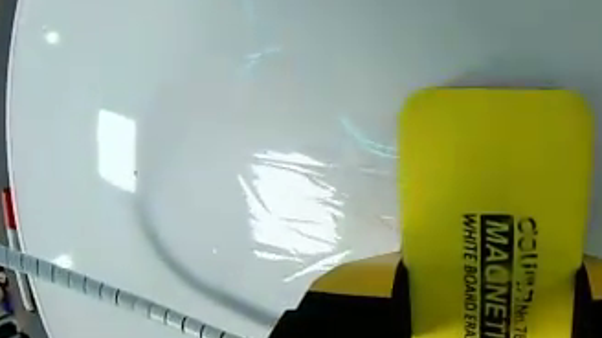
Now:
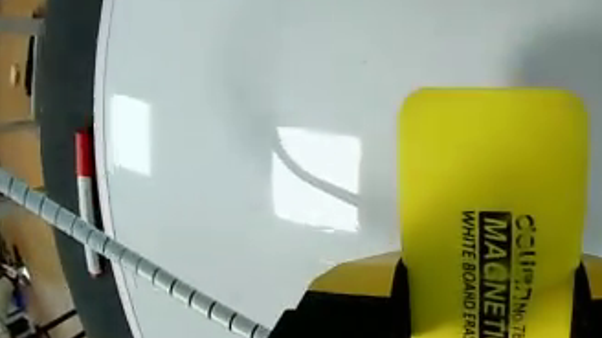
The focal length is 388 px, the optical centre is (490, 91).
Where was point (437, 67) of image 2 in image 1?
[171, 209]
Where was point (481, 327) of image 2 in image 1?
moved
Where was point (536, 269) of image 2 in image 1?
moved
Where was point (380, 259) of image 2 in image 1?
on the gripper
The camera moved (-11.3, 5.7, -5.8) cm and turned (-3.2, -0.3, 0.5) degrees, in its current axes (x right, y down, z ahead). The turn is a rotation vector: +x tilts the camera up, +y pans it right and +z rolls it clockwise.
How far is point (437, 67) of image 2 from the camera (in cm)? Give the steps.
In image 1: (171, 209)
Lens distortion: too large to triangulate
Depth by eye ≈ 18.1 cm
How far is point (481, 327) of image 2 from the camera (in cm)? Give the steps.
In image 1: it moved, so can't triangulate
Depth by eye ≈ 8.8 cm
